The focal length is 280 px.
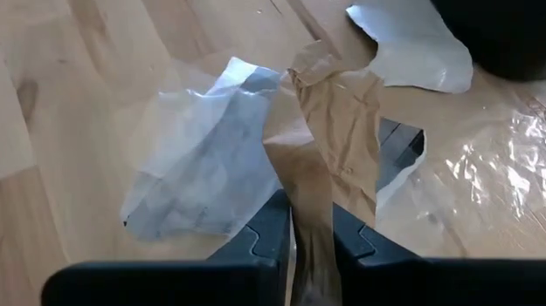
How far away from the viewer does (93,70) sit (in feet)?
0.555

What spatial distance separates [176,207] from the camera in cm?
14.2

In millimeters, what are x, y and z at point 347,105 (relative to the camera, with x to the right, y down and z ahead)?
(33, -21, 127)

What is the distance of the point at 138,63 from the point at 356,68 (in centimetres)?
13.7

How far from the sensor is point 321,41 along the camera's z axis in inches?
7.35

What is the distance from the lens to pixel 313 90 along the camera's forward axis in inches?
4.89

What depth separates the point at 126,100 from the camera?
0.536 feet

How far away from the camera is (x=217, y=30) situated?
186 mm

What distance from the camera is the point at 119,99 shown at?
16.3 cm

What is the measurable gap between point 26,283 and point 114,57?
128 mm

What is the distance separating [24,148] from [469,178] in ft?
0.810

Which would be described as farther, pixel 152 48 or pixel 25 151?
pixel 152 48

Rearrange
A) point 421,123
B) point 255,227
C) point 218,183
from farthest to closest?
point 421,123 > point 218,183 > point 255,227

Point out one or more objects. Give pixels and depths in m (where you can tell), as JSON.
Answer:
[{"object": "white paper scrap", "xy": [416, 45], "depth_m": 0.189}, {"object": "glossy clear plastic wrapper", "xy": [505, 163]}, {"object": "crumpled brown paper scrap", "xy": [329, 128], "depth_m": 0.122}, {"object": "pale translucent sheet", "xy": [198, 159], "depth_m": 0.152}]

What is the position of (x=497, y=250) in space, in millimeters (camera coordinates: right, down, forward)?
(118, 52, 148)

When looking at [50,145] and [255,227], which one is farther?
[50,145]

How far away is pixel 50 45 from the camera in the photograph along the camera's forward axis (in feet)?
0.568

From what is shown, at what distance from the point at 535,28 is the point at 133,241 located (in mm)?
241
